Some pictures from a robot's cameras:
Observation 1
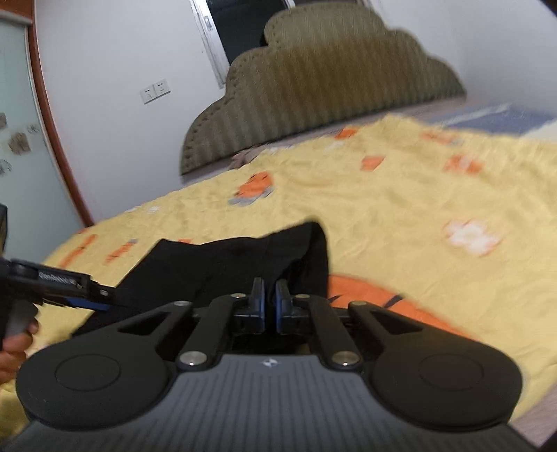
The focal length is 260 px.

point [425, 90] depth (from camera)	135.7 centimeters
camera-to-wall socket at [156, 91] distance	124.7 centimeters
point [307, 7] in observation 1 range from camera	111.4 centimeters
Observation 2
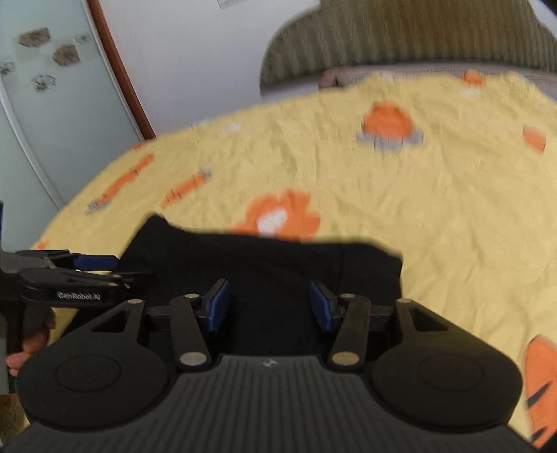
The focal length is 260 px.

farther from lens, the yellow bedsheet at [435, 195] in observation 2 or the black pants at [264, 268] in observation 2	the yellow bedsheet
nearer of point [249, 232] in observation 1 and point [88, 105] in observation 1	point [249, 232] in observation 1
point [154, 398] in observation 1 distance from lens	4.1 centimeters
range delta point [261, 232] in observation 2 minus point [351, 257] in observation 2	8.8 centimeters
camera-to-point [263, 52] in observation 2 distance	105.9 centimeters
